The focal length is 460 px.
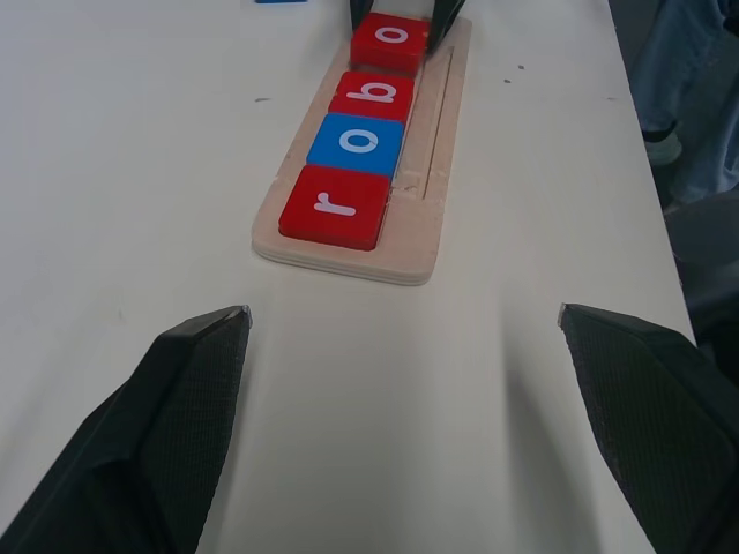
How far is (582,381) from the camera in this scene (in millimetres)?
96

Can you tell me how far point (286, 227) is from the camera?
0.473 feet

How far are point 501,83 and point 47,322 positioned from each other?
204mm

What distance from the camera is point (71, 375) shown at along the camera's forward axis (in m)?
0.125

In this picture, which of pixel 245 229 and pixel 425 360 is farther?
pixel 245 229

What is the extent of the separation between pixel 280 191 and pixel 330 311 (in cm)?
4.9

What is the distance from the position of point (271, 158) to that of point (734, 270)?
0.976 ft

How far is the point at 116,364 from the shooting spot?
0.416ft

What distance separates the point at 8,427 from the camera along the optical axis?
0.117 meters

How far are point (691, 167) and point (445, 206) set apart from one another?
1031 mm

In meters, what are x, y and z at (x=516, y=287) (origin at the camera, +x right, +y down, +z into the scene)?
(0.047, 0.003, 0.144)

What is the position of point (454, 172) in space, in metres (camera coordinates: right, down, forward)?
(0.033, -0.041, 0.175)

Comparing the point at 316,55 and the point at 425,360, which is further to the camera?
the point at 316,55

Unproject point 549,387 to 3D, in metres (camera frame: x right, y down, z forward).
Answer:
(0.049, 0.030, 0.125)

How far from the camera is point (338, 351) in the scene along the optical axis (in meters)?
0.130

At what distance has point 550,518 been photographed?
10.6 cm

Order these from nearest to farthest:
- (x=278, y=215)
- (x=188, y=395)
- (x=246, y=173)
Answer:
(x=188, y=395), (x=278, y=215), (x=246, y=173)

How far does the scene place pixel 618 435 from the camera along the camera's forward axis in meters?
0.082

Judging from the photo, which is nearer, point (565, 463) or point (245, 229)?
point (565, 463)

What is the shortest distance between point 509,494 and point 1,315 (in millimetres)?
153

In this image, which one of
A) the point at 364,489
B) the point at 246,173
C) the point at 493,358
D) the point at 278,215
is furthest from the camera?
the point at 246,173

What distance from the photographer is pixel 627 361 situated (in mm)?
79
